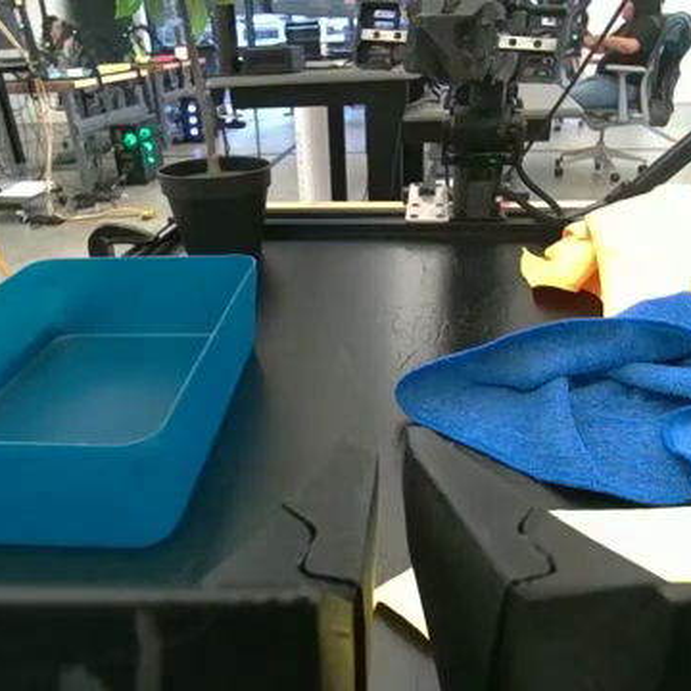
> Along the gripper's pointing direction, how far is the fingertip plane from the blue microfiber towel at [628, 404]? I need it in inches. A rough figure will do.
10 inches
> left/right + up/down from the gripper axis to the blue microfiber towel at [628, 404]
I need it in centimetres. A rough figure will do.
17 centimetres right, then 11 centimetres down
